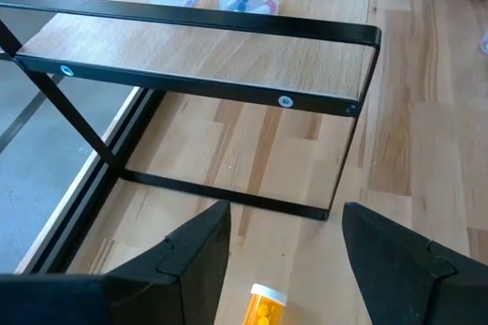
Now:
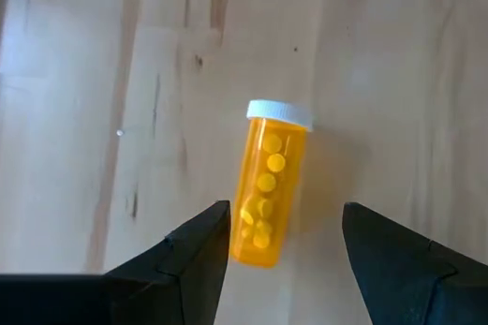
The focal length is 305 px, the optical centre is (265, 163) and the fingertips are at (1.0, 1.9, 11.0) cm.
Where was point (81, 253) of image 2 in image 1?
out of view
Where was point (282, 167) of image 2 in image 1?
out of view
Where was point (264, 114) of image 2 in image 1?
[260, 293]
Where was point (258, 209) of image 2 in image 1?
out of view
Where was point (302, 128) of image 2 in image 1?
[280, 304]
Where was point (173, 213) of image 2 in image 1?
out of view
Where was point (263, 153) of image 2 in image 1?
[257, 316]
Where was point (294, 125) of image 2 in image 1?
[276, 301]
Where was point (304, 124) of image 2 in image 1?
[282, 302]
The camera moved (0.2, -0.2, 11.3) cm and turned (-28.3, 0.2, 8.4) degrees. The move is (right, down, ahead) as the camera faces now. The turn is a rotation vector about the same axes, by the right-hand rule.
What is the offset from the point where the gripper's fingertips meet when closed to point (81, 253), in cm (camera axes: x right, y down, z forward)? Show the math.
Same point in image 1: out of view, so can't triangulate
Estimated depth ≈ 13.6 cm
Right of the camera = (x − centre x) × depth ÷ focal length = (81 − 265) × 13.6 ÷ 305 = -8.2 cm
Down from the camera = (y − centre y) × depth ÷ focal length = (253 − 163) × 13.6 ÷ 305 = 4.0 cm
From the fingertips = (right, down, depth) − fingertips = (-8.2, 4.0, 13.6) − (1.0, 1.9, 11.0) = (-9.2, 2.1, 2.6) cm
Is that point where the fingertips would close? no
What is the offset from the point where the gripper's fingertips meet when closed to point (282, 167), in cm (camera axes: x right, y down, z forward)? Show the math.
Same point in image 1: out of view, so can't triangulate
Estimated depth ≈ 12.0 cm
Right of the camera = (x − centre x) × depth ÷ focal length = (282 − 265) × 12.0 ÷ 305 = 0.7 cm
Down from the camera = (y − centre y) × depth ÷ focal length = (167 − 163) × 12.0 ÷ 305 = 0.2 cm
From the fingertips = (right, down, depth) − fingertips = (0.7, 0.2, 12.0) − (1.0, 1.9, 11.0) = (-0.3, -1.7, 1.0) cm
Is that point where the fingertips would close? no
